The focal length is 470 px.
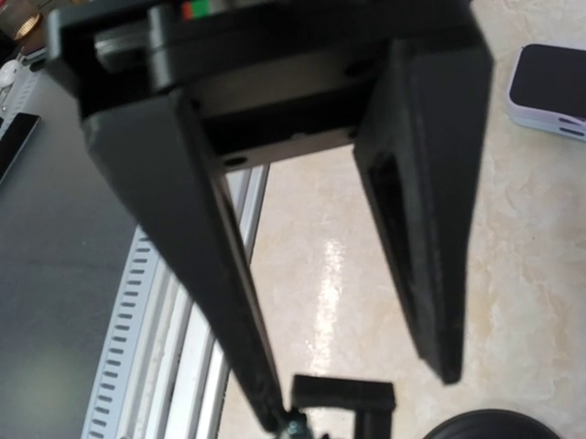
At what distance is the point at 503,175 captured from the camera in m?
0.334

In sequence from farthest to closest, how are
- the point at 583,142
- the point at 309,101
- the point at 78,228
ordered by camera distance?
the point at 78,228, the point at 583,142, the point at 309,101

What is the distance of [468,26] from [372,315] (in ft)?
0.865

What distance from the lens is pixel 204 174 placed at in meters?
0.089

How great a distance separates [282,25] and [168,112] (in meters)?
0.028

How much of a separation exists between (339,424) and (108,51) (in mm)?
283

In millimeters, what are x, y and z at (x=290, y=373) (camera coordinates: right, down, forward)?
(1, 112, 332)

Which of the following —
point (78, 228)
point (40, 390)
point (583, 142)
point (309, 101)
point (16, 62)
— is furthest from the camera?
point (16, 62)

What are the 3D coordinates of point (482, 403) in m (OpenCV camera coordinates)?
(0.123, 0.117, 0.273)

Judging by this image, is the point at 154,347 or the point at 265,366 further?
the point at 154,347

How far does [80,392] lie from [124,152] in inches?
15.22

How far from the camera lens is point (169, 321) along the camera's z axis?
390 mm

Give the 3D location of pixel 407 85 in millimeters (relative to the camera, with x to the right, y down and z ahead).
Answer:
(23, -26, 88)

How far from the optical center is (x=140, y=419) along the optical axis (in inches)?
14.13

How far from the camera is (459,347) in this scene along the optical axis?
3.95 inches

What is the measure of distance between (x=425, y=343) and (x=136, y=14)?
0.100 metres

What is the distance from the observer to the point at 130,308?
0.412m

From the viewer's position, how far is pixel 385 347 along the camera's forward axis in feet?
1.030

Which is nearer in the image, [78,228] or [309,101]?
[309,101]

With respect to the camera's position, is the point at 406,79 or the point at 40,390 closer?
the point at 406,79

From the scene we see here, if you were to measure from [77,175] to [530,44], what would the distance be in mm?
498

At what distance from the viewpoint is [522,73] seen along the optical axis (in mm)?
335

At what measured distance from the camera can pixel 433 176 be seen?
0.091 metres
